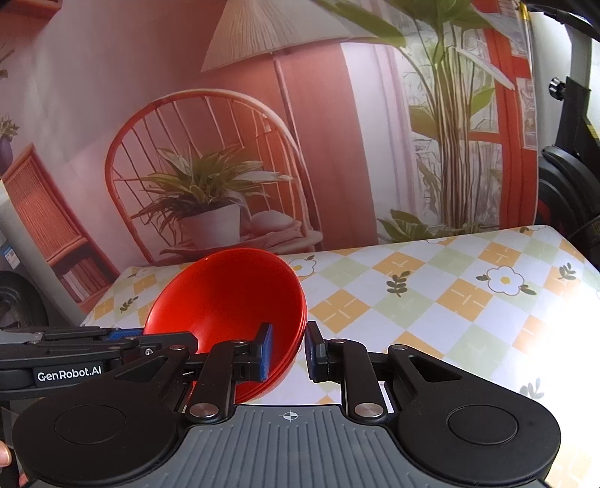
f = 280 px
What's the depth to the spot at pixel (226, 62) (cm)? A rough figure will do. Roughly 36 centimetres.
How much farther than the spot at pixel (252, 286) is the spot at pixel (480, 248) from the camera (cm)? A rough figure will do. Roughly 16 centimetres.
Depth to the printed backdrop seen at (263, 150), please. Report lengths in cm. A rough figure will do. Roughly 48 centimetres.
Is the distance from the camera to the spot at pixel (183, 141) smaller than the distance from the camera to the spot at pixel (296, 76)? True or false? False.
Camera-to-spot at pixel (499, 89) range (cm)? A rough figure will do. Roughly 34 centimetres.
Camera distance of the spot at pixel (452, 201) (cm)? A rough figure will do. Roughly 49 centimetres.
